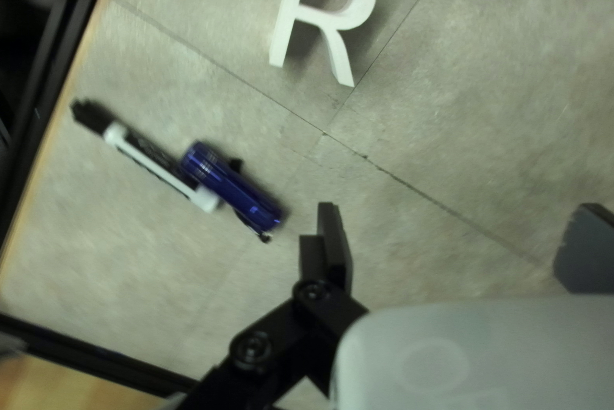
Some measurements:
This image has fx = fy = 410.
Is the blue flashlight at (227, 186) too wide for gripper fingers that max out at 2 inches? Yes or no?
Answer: no
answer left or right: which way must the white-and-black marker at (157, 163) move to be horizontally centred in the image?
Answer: right
